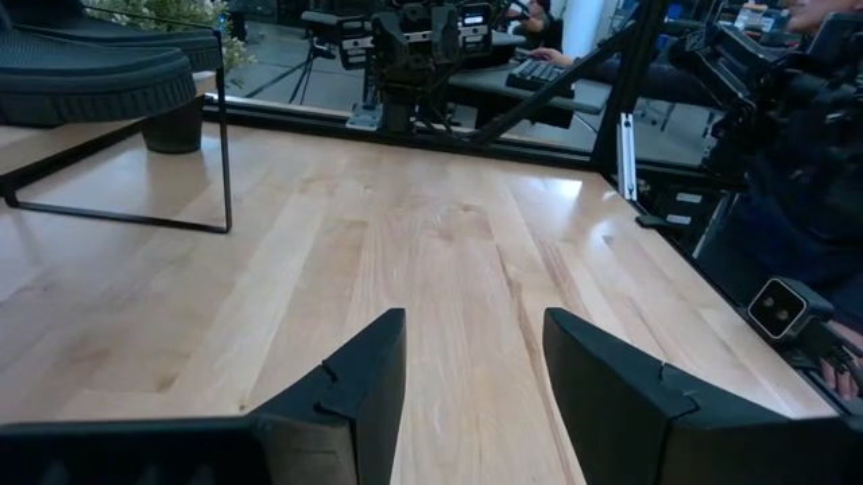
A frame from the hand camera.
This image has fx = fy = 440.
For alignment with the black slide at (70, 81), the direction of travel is left.
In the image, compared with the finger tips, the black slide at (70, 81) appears higher.
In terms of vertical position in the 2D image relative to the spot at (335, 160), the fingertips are further down.
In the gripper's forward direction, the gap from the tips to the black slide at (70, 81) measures 10 centimeters.
